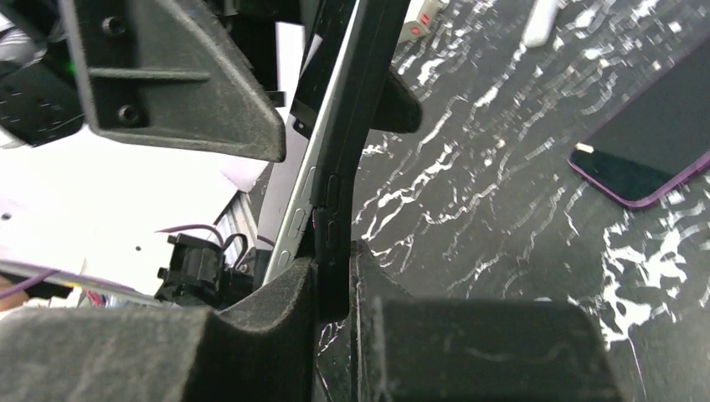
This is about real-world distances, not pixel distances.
Euclidean the spot at column 280, row 22–the spot at column 87, row 53	9.5 centimetres.
the spot at column 474, row 76 distance from viewpoint	42.0 centimetres.
estimated depth of the spot at column 438, row 30	51.1 centimetres.
the spot at column 622, row 152 farther than the spot at column 257, row 69 by	6.5 centimetres.
the spot at column 280, row 22 distance from viewpoint	18.9 centimetres.
